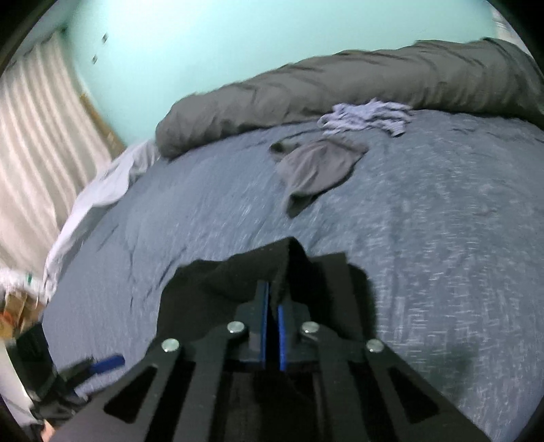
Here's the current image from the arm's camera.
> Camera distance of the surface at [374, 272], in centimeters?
~21.4 cm.
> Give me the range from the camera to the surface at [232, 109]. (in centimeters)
~66.6 cm.
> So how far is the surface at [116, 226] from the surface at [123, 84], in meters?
~1.222 m.
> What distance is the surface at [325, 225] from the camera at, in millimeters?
~293 mm.
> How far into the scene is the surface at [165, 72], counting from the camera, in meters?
~0.855 m.
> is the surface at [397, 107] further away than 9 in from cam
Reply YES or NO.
YES.
